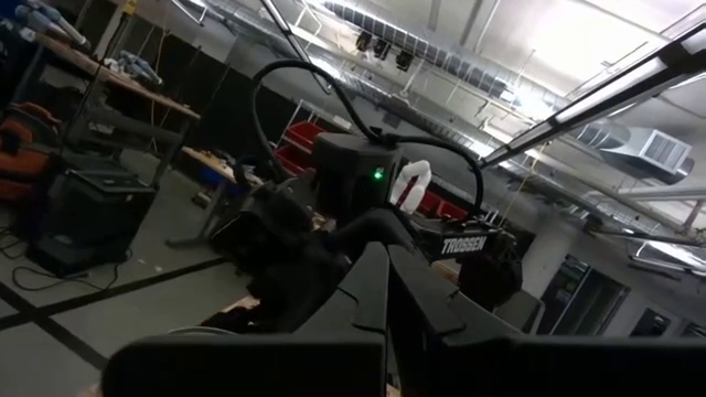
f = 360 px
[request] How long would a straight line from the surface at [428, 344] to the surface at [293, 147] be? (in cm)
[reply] 413 centimetres
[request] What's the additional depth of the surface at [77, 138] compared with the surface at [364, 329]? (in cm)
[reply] 251 centimetres
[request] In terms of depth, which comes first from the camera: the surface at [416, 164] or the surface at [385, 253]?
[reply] the surface at [385, 253]
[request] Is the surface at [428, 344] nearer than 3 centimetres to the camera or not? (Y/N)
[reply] N
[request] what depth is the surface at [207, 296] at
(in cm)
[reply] 252 centimetres
